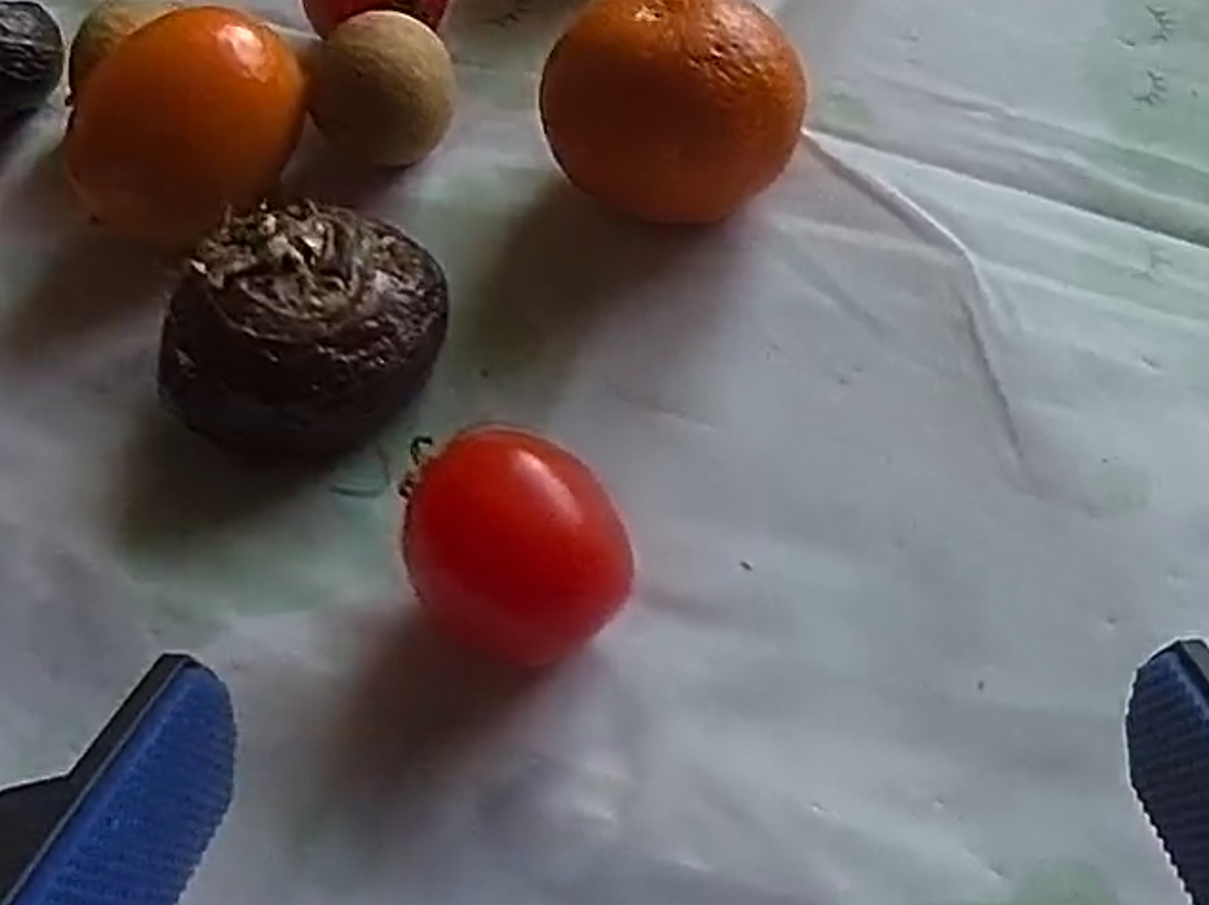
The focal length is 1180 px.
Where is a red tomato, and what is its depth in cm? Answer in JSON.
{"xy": [516, 541], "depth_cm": 12.6}
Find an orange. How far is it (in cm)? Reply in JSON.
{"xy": [675, 102], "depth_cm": 16.6}
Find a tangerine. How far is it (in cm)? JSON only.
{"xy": [188, 119], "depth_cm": 16.6}
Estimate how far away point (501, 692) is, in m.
0.137
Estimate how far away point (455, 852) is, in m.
0.124
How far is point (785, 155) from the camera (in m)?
0.175
